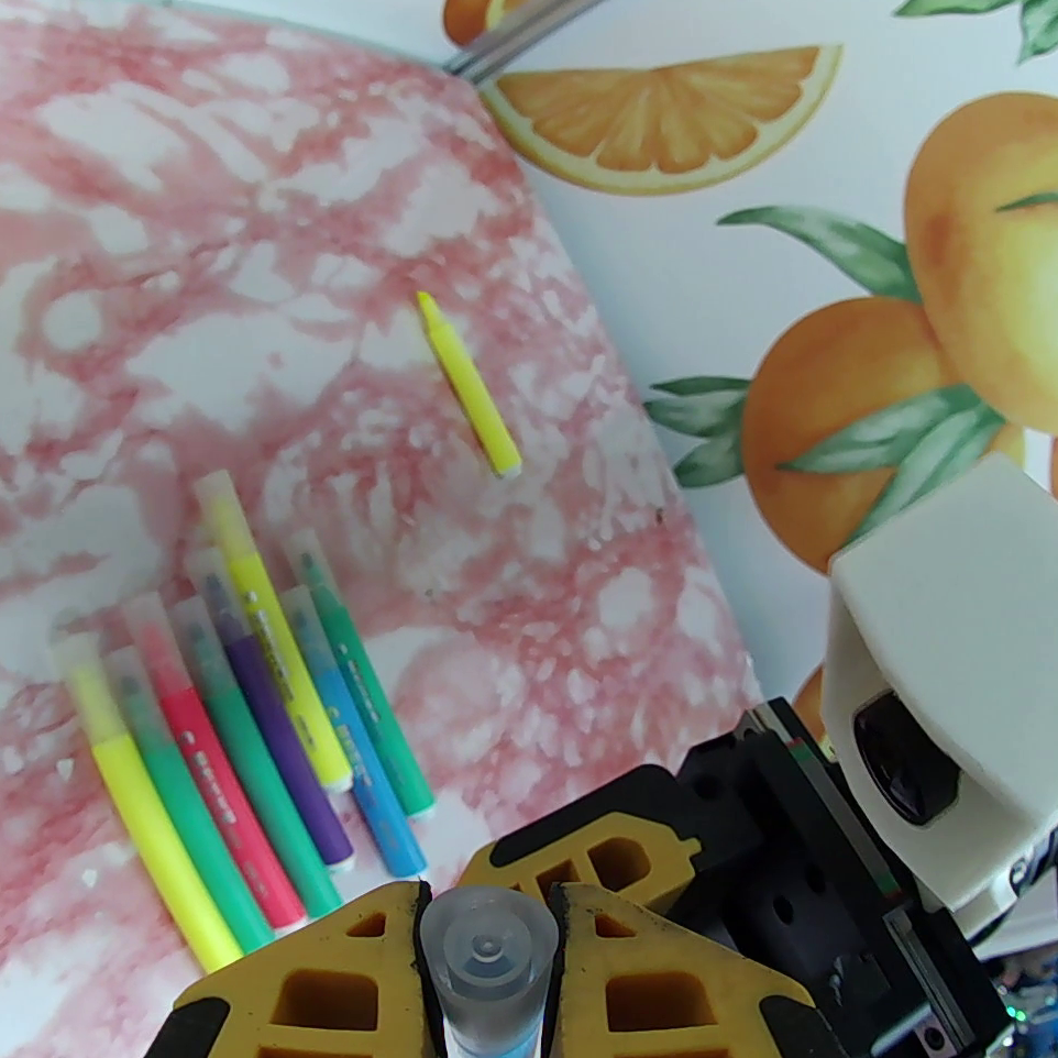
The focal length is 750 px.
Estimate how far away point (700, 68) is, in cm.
53.7
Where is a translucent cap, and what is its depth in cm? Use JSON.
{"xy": [491, 940], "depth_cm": 7.4}
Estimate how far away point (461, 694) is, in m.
0.358
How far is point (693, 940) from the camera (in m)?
0.073
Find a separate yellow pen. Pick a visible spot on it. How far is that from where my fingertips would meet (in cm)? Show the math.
Where the fingertips would meet: pixel (449, 895), depth ≈ 9.2 cm
Separate yellow pen: pixel (456, 362), depth ≈ 42.2 cm
Ahead = object depth − fingertip depth = 42.2 − 9.2 = 33.0 cm
Right of the fingertips ≈ -1.3 cm
Down from the fingertips ≈ -15.5 cm
Distance = √(ahead² + right² + down²) = √(33.0² + (-1.3)² + (-15.5)²) = 36.5 cm
